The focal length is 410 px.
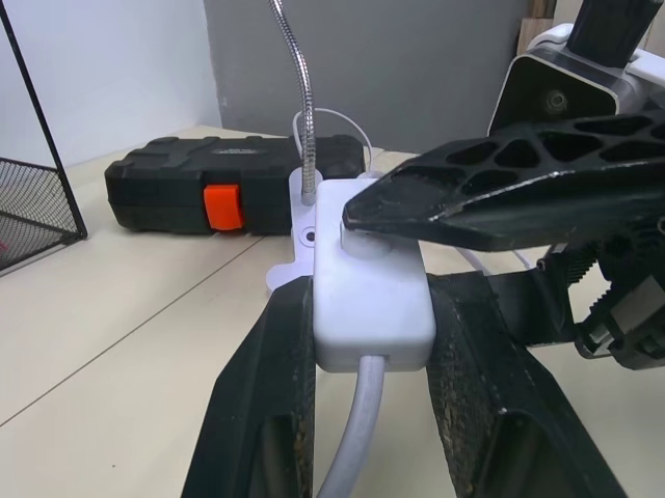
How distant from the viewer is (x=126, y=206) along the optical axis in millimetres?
388

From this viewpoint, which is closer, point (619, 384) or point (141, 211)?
point (619, 384)

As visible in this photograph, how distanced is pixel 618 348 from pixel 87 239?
16.67 inches

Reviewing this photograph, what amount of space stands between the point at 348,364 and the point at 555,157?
2.21 inches

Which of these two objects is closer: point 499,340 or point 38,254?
point 499,340

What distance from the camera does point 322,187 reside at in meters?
0.113

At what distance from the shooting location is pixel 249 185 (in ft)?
1.185

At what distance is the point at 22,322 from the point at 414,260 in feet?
1.027

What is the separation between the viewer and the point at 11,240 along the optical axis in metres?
0.394

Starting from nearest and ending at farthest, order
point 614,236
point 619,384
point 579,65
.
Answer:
point 614,236
point 579,65
point 619,384

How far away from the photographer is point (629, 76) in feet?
0.402

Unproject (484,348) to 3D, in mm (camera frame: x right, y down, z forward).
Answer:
(25, 16, 67)

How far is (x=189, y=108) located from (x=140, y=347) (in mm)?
671

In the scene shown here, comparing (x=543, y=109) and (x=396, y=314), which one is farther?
(x=543, y=109)

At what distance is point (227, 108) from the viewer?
0.882m

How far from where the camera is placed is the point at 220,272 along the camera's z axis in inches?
13.26

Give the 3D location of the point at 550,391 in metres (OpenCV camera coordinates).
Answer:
(0.035, 0.023, 0.064)

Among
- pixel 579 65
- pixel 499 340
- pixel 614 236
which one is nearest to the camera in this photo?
pixel 499 340

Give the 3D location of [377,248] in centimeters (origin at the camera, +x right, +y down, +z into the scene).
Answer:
(1.0, -0.1, 9.0)

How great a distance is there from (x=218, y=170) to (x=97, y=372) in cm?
19.5

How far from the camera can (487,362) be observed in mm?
65

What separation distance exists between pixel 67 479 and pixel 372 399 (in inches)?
7.37

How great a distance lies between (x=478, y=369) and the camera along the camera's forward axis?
0.065 metres
